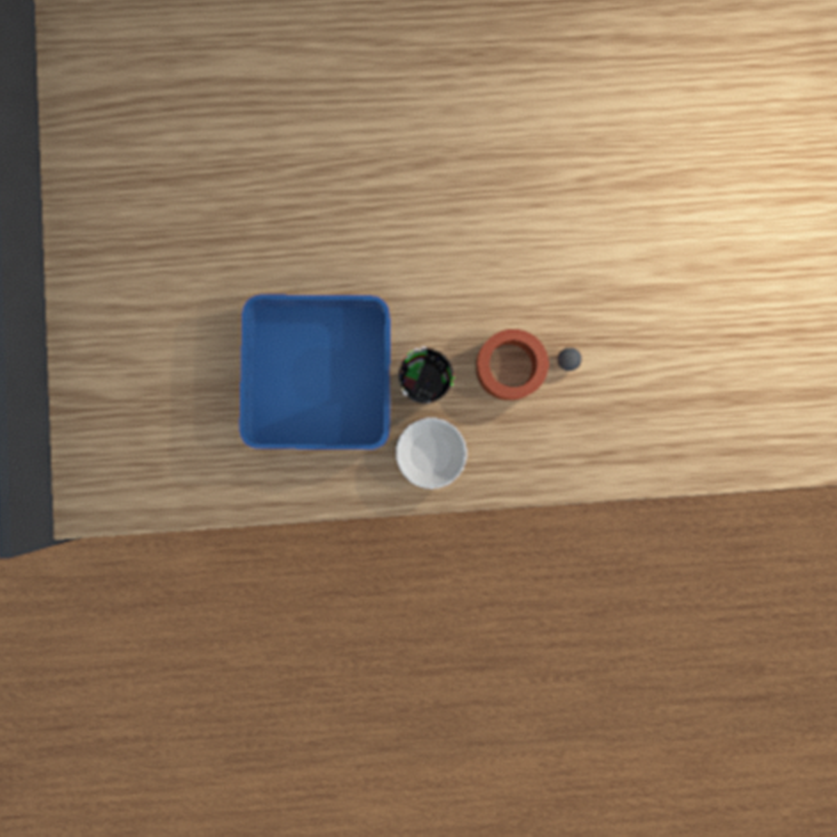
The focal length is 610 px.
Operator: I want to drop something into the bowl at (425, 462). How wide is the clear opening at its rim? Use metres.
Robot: 0.11
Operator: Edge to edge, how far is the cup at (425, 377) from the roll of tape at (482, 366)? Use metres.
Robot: 0.05
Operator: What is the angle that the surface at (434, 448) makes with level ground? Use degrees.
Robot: 0
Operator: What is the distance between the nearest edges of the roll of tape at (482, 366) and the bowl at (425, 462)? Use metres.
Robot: 0.08
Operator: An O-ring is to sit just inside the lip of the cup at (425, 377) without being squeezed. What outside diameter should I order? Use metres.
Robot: 0.08
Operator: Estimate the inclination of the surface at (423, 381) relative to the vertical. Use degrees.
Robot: 90
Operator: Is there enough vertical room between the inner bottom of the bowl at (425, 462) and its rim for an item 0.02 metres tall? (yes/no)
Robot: yes
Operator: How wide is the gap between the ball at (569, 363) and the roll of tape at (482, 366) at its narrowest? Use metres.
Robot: 0.02
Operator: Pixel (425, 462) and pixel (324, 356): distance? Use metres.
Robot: 0.24
